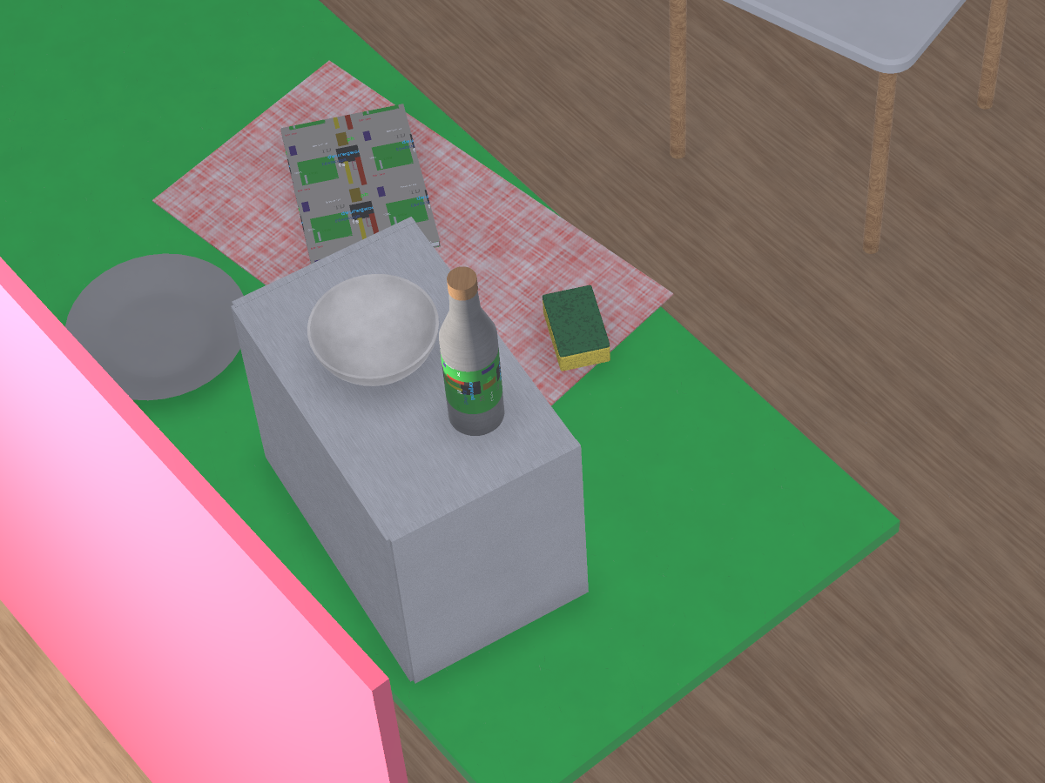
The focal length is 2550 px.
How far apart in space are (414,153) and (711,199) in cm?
107.2

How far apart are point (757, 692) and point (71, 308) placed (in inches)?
46.87

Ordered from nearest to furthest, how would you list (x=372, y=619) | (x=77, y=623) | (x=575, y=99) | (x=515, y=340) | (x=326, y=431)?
1. (x=326, y=431)
2. (x=372, y=619)
3. (x=515, y=340)
4. (x=77, y=623)
5. (x=575, y=99)

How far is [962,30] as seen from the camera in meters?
4.478

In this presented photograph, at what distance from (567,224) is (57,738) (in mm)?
1145

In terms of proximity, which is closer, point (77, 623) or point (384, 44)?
point (77, 623)

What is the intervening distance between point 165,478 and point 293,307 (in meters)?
0.350

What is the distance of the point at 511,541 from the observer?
108.21 inches

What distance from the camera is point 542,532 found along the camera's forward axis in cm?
276.8

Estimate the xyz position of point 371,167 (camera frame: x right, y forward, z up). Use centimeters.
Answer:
(-19.6, 329.9, 29.0)

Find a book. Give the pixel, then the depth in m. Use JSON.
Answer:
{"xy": [356, 178], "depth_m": 3.289}

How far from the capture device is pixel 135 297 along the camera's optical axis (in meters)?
3.202

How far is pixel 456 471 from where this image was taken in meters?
2.670

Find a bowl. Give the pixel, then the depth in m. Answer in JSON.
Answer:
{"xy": [373, 329], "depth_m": 2.780}

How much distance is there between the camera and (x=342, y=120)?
10.987 feet

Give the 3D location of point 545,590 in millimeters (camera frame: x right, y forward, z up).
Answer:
(26, 2865, -224)

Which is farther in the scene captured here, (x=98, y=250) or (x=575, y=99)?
(x=575, y=99)

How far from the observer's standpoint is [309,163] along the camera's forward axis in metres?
3.307

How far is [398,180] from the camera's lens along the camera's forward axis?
3283mm
